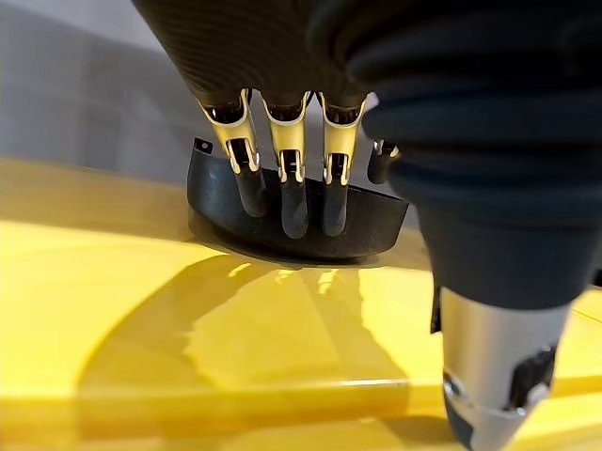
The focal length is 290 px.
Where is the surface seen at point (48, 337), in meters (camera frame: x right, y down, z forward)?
(-0.082, 0.030, 0.093)

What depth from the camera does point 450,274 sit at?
65 mm

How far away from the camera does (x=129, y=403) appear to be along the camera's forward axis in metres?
0.081

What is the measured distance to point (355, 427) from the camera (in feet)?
0.321

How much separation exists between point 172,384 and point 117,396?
14 mm

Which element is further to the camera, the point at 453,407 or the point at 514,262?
the point at 453,407

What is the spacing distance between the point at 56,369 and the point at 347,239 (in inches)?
6.13

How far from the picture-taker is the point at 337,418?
99 millimetres

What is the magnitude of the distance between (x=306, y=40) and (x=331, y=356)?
4.05 inches

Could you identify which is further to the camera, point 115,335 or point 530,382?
point 115,335

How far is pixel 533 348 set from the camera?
0.205ft

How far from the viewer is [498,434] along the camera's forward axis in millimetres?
76

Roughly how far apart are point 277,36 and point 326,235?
5.12 inches

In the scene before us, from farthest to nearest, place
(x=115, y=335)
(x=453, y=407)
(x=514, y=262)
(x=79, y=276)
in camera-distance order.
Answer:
(x=79, y=276), (x=115, y=335), (x=453, y=407), (x=514, y=262)

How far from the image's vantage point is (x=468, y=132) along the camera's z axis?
49 millimetres

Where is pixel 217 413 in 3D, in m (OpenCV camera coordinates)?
(-0.026, 0.050, 0.087)

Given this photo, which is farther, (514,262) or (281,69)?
(281,69)

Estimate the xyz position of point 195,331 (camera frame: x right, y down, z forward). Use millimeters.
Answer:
(-43, 34, 113)

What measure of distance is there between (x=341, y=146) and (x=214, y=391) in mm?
118

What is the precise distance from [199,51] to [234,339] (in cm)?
9.4

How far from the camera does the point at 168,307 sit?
0.123 meters

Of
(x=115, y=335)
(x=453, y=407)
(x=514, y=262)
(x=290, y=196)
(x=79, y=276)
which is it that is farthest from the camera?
(x=290, y=196)

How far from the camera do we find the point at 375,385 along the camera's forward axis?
0.350ft
